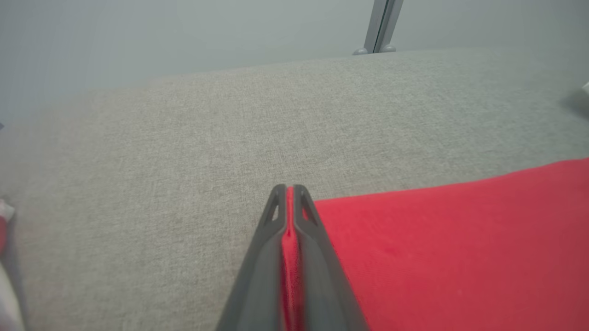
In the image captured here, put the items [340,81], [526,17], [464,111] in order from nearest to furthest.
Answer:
[464,111] < [340,81] < [526,17]

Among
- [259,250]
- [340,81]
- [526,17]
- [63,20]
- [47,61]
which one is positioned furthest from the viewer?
[526,17]

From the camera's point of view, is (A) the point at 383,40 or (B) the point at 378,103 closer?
(B) the point at 378,103

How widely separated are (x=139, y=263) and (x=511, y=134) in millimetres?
252

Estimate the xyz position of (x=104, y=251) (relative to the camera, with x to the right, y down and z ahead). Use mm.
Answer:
(-96, 46, 113)

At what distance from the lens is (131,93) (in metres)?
0.225

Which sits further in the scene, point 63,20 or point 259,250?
point 63,20

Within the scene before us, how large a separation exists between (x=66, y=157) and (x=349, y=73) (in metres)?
0.250

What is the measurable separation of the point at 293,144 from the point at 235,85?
0.341 feet

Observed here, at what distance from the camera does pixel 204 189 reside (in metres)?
0.135

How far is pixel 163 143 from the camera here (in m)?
0.164

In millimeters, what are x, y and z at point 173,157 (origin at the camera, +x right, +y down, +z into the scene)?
(-81, -2, 154)

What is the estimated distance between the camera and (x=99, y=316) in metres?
0.094

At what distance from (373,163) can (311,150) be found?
0.041 m

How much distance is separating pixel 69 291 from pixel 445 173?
8.19 inches

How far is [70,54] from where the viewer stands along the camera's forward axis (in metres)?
0.458

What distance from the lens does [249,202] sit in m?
0.128

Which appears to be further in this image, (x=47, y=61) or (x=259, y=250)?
(x=47, y=61)

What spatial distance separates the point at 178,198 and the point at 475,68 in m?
0.309

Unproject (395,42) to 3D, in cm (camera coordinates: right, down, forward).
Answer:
(25.8, -30.2, 56.9)

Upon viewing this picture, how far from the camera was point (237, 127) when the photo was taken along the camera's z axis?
173mm

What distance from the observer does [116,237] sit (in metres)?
0.117

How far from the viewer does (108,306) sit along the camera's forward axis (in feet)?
0.318
